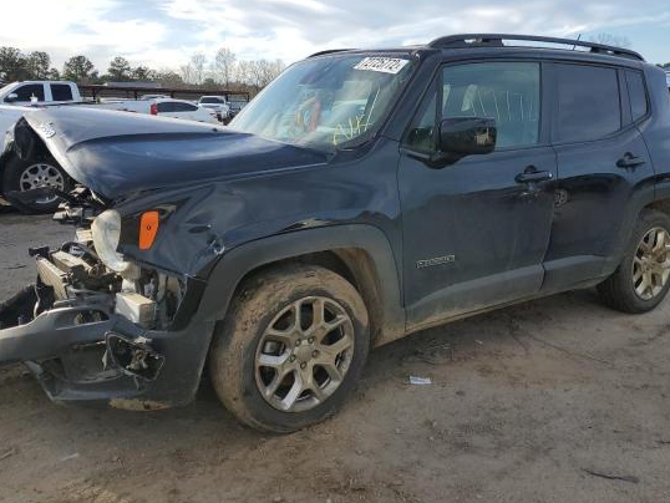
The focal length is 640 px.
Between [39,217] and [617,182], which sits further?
[39,217]

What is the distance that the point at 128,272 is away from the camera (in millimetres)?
2739

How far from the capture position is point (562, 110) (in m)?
4.01

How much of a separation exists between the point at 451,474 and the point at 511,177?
5.56 feet

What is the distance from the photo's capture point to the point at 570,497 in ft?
8.68

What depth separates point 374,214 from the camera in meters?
3.07

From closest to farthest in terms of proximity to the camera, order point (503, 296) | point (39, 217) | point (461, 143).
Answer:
point (461, 143) < point (503, 296) < point (39, 217)

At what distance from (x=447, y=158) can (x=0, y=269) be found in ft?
14.5

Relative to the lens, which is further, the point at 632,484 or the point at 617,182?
the point at 617,182

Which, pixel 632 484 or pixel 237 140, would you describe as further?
pixel 237 140

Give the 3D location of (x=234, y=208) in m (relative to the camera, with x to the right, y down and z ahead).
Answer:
(-0.42, -0.18, 2.70)

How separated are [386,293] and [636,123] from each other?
2.51 meters

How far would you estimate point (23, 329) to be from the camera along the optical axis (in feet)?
8.89

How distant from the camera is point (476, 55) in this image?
3600mm

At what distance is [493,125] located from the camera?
3.23m

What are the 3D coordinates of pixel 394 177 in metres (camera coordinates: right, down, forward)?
(0.29, -0.37, 3.17)

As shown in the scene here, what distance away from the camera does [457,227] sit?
3.40 m

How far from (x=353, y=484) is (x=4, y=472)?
4.89 ft

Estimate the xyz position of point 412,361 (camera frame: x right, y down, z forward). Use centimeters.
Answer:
(48, 68, 395)

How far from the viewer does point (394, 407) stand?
11.1 ft

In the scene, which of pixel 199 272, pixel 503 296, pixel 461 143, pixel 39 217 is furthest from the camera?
pixel 39 217

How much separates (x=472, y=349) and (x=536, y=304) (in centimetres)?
116

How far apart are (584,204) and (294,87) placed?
199 cm
